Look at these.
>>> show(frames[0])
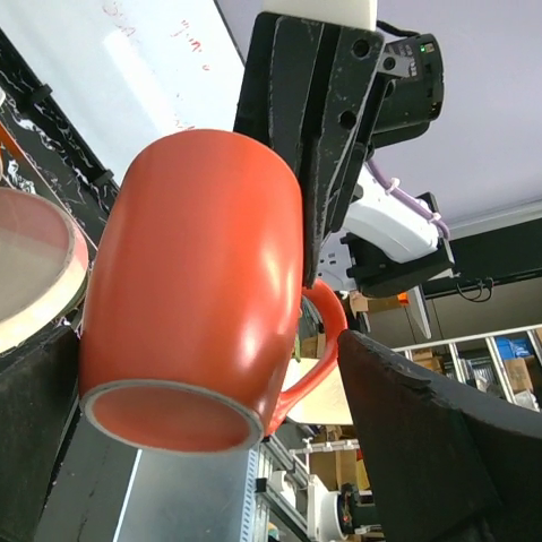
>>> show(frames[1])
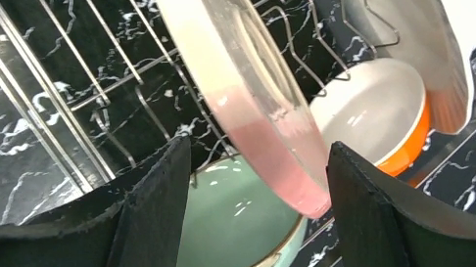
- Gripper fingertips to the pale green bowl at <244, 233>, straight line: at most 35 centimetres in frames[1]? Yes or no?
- Yes
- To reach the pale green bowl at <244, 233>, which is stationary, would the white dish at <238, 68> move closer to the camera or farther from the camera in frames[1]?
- Farther
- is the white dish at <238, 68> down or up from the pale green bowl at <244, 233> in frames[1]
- Up
